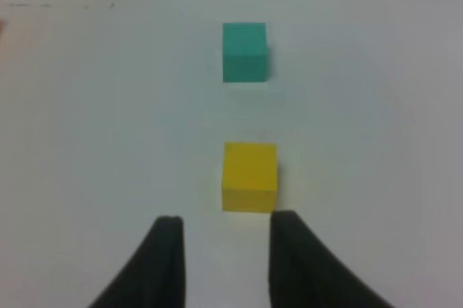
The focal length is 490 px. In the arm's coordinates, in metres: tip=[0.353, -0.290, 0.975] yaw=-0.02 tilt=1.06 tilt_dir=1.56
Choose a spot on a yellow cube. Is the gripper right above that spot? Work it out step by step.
Yellow cube: pixel (250, 177)
Where the gripper would land: below the image
Error right in the image: about 0.024 m
Error up in the image: about 0.129 m
Image right, in the arm's axes = (cos(yaw), sin(yaw)) = (cos(-0.02), sin(-0.02)) = (1.000, -0.020)
Image up, in the arm's axes = (-sin(yaw), cos(yaw)) = (0.020, 1.000)
Move = error right * image right + error up * image up = 0.024 * (1.000, -0.020) + 0.129 * (0.020, 1.000) = (0.027, 0.129) m
New position = tip + move = (0.353, -0.290) + (0.027, 0.129) = (0.380, -0.161) m
Distance to move = sqrt(0.027^2 + 0.129^2) = 0.132 m
Lined up (within 0.02 m)? 0.132 >= 0.02, so no
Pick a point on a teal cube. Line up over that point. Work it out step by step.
Teal cube: pixel (244, 52)
Where the gripper would land: below the image
Error right in the image: about 0.028 m
Error up in the image: about 0.248 m
Image right, in the arm's axes = (cos(yaw), sin(yaw)) = (cos(-0.02), sin(-0.02)) = (1.000, -0.020)
Image up, in the arm's axes = (-sin(yaw), cos(yaw)) = (0.020, 1.000)
Move = error right * image right + error up * image up = 0.028 * (1.000, -0.020) + 0.248 * (0.020, 1.000) = (0.033, 0.247) m
New position = tip + move = (0.353, -0.290) + (0.033, 0.247) = (0.386, -0.043) m
Distance to move = sqrt(0.033^2 + 0.247^2) = 0.249 m
Lined up before moving (within 0.02 m)? 0.249 >= 0.02, so no
